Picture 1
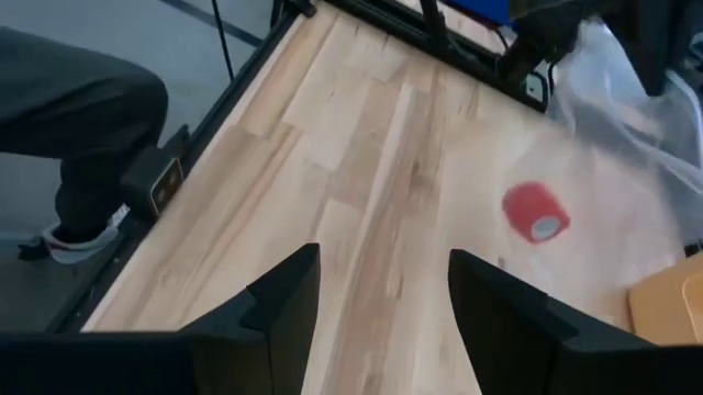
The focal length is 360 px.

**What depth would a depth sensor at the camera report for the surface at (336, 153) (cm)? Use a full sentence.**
From where the picture was taken, the surface at (336, 153) is about 42.9 cm away.

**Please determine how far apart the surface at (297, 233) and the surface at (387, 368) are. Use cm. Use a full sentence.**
The vector from the surface at (297, 233) to the surface at (387, 368) has a length of 15.5 cm.

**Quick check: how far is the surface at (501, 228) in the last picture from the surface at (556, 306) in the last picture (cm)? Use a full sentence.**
Measured in 3D, the distance from the surface at (501, 228) in the last picture to the surface at (556, 306) in the last picture is 42.3 cm.

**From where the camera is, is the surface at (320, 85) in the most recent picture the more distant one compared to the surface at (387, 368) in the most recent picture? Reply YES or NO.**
YES

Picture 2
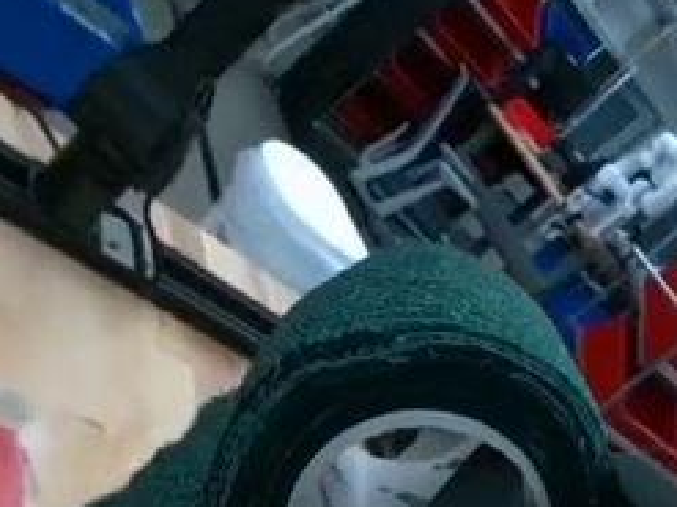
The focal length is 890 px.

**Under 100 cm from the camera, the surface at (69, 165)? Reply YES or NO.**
YES

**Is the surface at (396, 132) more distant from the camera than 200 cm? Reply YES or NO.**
YES

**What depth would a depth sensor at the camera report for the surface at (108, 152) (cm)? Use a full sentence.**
The surface at (108, 152) has a depth from the camera of 70.8 cm.

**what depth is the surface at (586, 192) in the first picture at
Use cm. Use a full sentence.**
The depth of the surface at (586, 192) in the first picture is 56.2 cm.

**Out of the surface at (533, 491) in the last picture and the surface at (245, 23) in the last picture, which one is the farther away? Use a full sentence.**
Of the pair the surface at (533, 491) in the last picture and the surface at (245, 23) in the last picture, the one farther out is the surface at (245, 23) in the last picture.

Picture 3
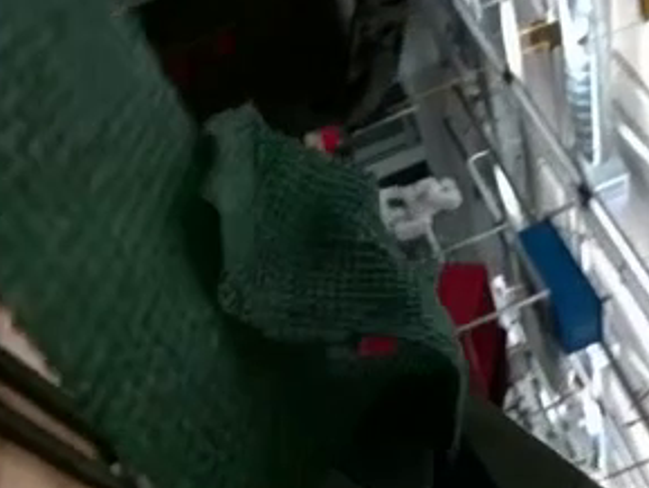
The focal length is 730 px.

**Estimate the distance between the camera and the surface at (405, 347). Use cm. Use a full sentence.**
The z-distance from the camera to the surface at (405, 347) is 10.6 cm.

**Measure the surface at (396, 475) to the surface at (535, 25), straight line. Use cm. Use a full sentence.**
The vector from the surface at (396, 475) to the surface at (535, 25) has a length of 526.5 cm.

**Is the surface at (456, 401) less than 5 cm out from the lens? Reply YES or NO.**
NO

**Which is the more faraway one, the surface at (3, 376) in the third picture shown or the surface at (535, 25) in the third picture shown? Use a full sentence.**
Between the surface at (3, 376) in the third picture shown and the surface at (535, 25) in the third picture shown, the greater distance from the camera belongs to the surface at (535, 25) in the third picture shown.

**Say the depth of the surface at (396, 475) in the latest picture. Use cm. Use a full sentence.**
Along the camera's viewing axis, the surface at (396, 475) in the latest picture is 7.1 cm out.

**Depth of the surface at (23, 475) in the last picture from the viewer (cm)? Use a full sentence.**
The surface at (23, 475) in the last picture appears at a camera distance of 63.5 cm.

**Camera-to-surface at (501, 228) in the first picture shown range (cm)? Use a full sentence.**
The distance between the lens and the surface at (501, 228) in the first picture shown is 46.3 cm.

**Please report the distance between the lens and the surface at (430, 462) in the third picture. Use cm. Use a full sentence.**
From the lens, the surface at (430, 462) in the third picture is about 7.5 cm away.

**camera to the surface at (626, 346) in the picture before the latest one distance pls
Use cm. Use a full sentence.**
Looking through the camera, the surface at (626, 346) in the picture before the latest one is about 317.7 cm away.

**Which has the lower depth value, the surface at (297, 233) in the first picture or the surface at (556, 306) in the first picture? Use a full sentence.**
Between the surface at (297, 233) in the first picture and the surface at (556, 306) in the first picture, the lens is nearest to the surface at (556, 306) in the first picture.

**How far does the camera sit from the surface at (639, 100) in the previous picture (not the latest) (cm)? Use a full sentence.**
The surface at (639, 100) in the previous picture (not the latest) lies at roughly 525.4 cm from the camera.

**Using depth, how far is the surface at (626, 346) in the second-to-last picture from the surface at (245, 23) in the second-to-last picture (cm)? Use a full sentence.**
The distance of the surface at (626, 346) in the second-to-last picture from the surface at (245, 23) in the second-to-last picture is about 279.9 cm.

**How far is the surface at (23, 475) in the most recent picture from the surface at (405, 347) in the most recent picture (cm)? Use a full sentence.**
The real-world distance between the surface at (23, 475) in the most recent picture and the surface at (405, 347) in the most recent picture is approximately 62.4 cm.

